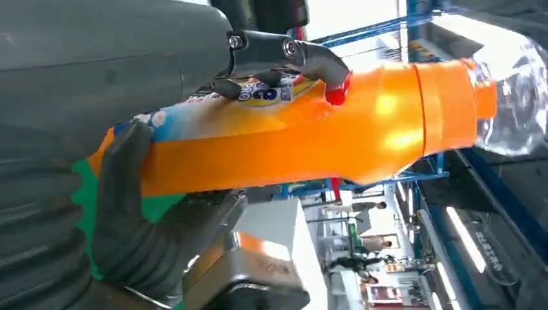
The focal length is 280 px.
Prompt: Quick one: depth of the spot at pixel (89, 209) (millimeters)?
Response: ~370 mm

